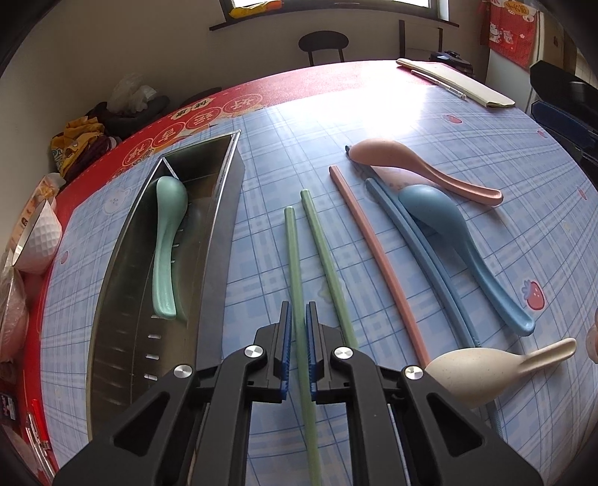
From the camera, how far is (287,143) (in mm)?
231

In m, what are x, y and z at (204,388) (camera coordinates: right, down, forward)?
(-0.032, 0.048, 0.064)

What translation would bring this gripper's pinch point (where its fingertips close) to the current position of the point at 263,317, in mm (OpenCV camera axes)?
(-21, 8, 6)

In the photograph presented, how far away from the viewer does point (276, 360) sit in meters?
0.07

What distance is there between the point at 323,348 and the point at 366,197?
128 mm

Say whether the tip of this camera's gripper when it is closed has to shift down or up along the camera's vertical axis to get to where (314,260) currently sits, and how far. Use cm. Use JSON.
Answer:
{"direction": "up", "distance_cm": 2.7}

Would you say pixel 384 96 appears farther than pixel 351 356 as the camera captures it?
Yes

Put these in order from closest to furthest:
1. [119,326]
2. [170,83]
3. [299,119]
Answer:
1. [119,326]
2. [299,119]
3. [170,83]

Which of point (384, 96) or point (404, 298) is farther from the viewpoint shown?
point (384, 96)

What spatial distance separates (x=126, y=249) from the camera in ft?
0.48

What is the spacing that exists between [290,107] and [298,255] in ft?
0.80

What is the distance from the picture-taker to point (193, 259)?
169mm

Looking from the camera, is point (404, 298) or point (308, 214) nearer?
point (404, 298)

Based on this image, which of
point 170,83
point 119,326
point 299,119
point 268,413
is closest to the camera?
point 268,413

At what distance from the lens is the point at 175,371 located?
2.55 inches

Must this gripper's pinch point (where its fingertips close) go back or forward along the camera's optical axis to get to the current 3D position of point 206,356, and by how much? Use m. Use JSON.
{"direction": "back", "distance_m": 0.027}

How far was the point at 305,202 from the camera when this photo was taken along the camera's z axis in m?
0.17

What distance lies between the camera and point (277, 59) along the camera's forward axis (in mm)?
860

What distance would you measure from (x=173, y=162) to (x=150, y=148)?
192 millimetres

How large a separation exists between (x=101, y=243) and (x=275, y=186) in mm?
230

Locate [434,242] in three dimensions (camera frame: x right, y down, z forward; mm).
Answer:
(97, -4, 142)

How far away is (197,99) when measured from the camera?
837 mm

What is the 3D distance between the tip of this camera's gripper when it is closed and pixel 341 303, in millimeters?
26

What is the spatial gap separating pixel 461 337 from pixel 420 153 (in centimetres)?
17.5

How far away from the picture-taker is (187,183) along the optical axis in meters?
0.23

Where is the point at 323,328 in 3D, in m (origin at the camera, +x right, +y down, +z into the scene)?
(0.012, 0.035, 0.096)

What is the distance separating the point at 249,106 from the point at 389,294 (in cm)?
34.4
